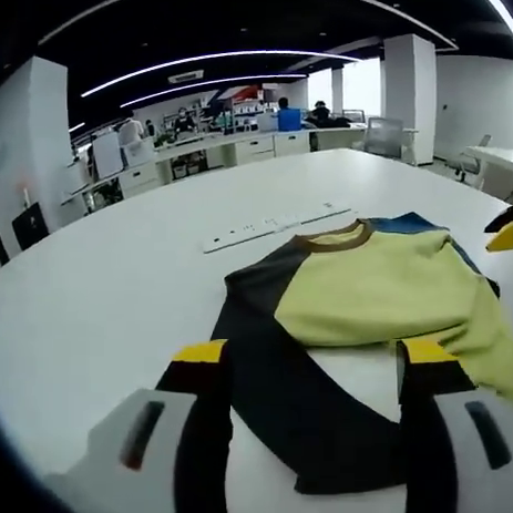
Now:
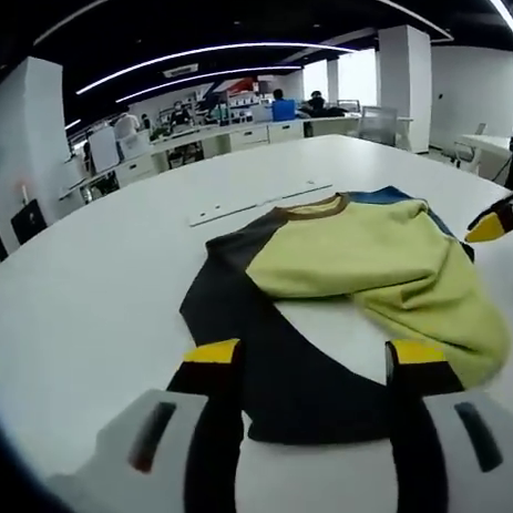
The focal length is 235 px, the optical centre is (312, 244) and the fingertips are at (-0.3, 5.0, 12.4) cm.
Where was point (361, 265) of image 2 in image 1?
[392, 308]
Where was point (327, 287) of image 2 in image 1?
[359, 335]
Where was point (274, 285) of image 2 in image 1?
[305, 331]
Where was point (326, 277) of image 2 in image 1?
[356, 322]
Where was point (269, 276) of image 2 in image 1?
[298, 320]
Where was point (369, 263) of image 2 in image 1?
[400, 306]
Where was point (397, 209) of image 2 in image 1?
[422, 241]
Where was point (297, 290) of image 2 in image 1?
[329, 338]
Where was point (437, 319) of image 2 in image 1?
[467, 363]
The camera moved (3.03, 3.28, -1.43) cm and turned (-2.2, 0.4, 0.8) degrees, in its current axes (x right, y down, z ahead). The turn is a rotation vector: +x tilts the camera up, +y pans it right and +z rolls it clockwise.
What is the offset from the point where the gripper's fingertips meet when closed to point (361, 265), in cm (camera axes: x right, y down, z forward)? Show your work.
Match in image 1: (392, 308)
Lens distortion: too large to triangulate
Depth by eye ≈ 22.3 cm
Right of the camera ≈ 4.8 cm
Down from the camera ≈ 2.0 cm
From the fingertips = (right, down, depth) - fingertips = (4.8, 2.0, 22.3) - (-0.3, 5.0, 12.4) = (5.1, -3.0, 9.9) cm
Between the fingers? no
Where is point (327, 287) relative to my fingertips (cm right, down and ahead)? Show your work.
Match in image 1: (359, 335)
Lens distortion: too large to triangulate
Depth by eye ≈ 20.2 cm
Right of the camera = (x - centre x) × depth / focal length = (327 - 312) × 20.2 / 235 = 1.3 cm
Down from the camera = (y - centre y) × depth / focal length = (287 - 244) × 20.2 / 235 = 3.7 cm
From the fingertips = (right, down, depth) - fingertips = (1.3, 3.7, 20.2) - (-0.3, 5.0, 12.4) = (1.6, -1.3, 7.8) cm
Between the fingers? no
